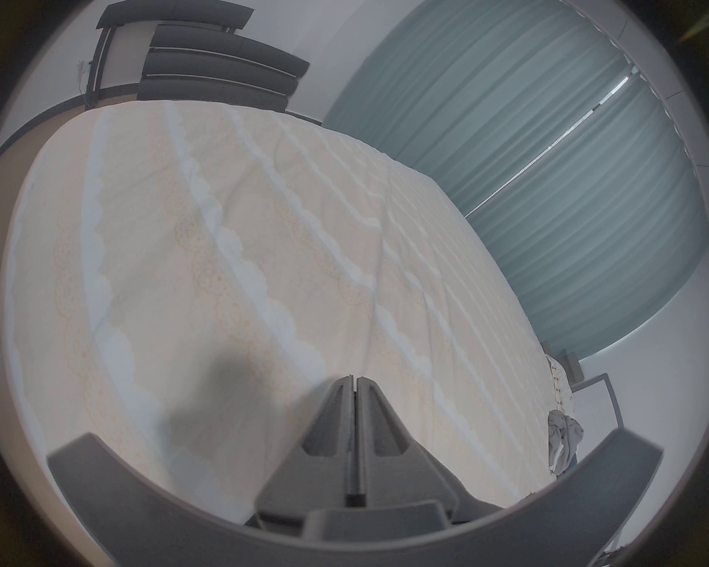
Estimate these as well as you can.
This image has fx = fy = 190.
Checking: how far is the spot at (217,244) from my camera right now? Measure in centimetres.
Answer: 9.8
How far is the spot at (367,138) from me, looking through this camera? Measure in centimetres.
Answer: 150.9
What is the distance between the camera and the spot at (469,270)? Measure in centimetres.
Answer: 40.7
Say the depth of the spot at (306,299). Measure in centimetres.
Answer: 11.8
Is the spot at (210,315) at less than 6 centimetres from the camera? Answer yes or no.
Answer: no
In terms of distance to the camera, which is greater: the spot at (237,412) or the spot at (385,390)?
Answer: spot at (385,390)
